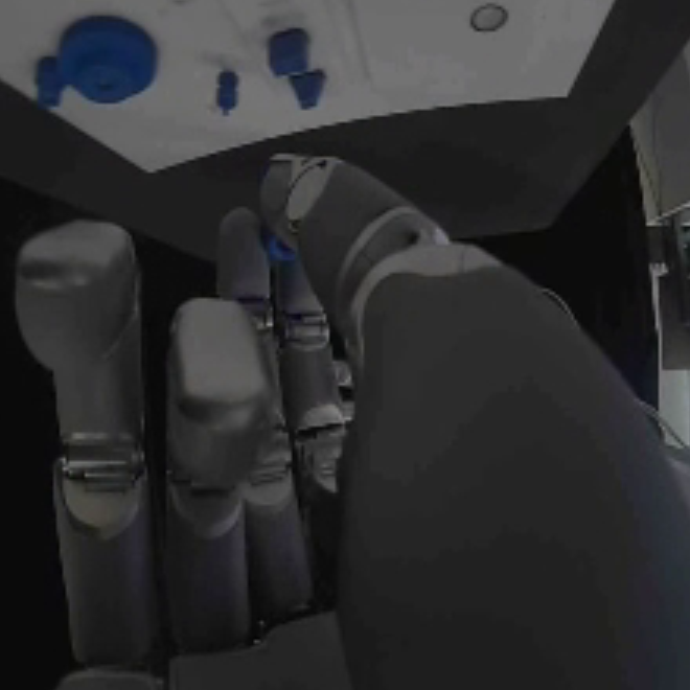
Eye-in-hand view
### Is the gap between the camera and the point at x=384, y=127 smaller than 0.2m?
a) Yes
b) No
b)

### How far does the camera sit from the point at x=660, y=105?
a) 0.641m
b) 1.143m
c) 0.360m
b)

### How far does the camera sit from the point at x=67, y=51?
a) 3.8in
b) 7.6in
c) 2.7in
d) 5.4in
b)

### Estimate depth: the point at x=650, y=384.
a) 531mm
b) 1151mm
b)

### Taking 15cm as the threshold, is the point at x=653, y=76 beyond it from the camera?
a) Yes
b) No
a)

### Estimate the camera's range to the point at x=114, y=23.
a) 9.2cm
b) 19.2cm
b)

